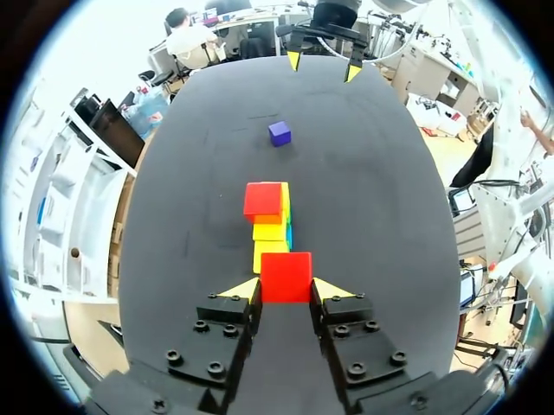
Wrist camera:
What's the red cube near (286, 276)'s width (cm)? 3.0 centimetres
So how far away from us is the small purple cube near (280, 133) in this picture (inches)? 11.6 inches
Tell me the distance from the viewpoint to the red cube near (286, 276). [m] 0.101 metres
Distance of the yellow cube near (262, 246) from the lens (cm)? 17.0 centimetres
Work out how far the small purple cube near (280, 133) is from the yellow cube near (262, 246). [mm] 209 millimetres
